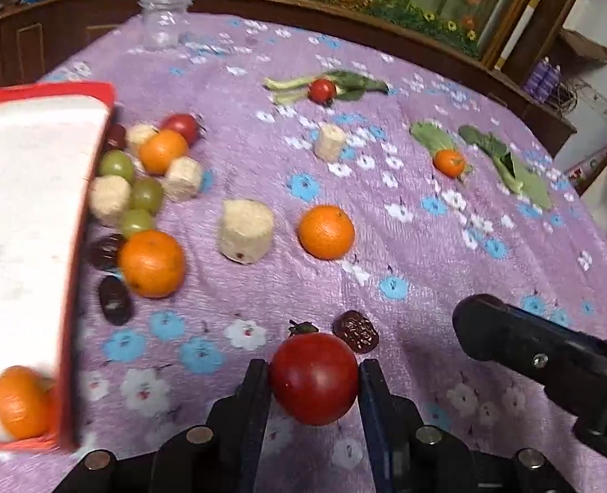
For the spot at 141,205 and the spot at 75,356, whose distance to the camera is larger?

spot at 141,205

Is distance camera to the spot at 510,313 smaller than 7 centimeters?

no

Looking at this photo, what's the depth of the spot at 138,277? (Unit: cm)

16.0

